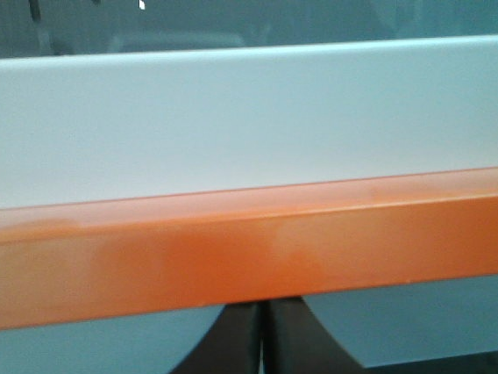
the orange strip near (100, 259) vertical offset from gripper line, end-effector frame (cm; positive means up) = +2
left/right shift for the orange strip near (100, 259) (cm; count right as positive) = -4
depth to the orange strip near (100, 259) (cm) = 10
